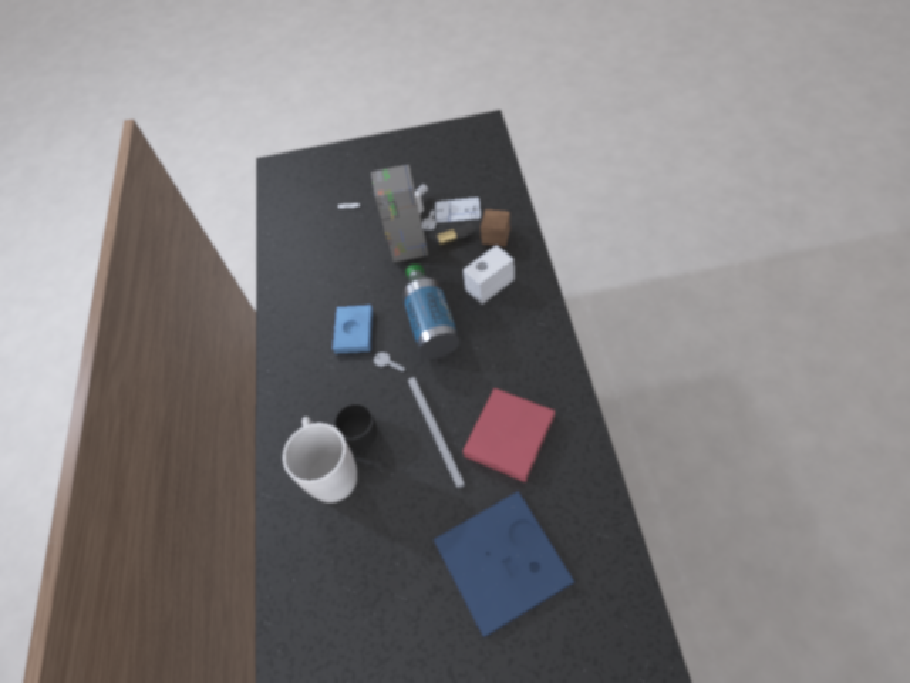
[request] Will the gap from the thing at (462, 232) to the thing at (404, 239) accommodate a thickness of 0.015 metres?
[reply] Yes
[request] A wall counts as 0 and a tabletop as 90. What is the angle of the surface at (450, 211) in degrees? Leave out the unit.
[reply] 90
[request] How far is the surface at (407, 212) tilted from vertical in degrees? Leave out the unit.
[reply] 0
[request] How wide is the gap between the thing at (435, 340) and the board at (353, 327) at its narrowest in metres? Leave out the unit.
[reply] 0.062
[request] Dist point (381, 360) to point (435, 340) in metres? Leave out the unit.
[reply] 0.110
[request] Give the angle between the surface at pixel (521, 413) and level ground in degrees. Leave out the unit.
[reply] 0
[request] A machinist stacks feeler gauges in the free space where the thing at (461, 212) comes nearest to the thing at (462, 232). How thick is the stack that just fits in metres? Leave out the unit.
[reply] 0.024
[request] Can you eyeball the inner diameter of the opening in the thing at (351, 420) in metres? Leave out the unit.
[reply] 0.057
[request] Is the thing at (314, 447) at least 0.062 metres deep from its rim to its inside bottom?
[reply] Yes
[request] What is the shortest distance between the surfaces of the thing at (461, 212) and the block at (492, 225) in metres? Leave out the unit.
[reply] 0.026
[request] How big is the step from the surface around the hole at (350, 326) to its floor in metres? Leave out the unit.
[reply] 0.009
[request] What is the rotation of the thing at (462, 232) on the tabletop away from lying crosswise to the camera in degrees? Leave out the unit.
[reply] 22
